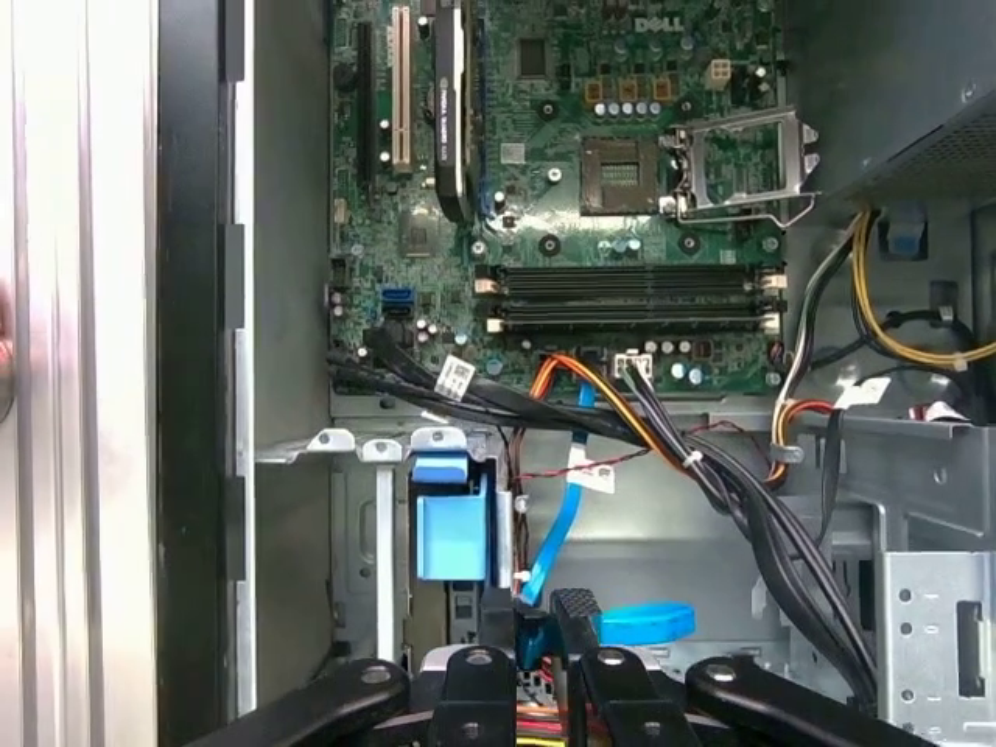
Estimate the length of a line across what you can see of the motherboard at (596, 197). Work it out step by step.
Physical size ≈ 24.3 cm
Opposite edges: (332, 197), (797, 197)
Size in pixels = 797 - 332 = 465 px
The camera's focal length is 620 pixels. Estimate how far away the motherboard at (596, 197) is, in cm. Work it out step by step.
Distance = focal length × physical size / size in pixels = 620 × 24.3 / 465 = 32.4 cm
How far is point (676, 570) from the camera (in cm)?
34.6
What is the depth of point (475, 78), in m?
0.300
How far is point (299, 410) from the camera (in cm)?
27.9
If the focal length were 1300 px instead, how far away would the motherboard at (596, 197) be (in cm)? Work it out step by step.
Distance = focal length × physical size / size in pixels = 1300 × 24.3 / 465 = 67.9 cm
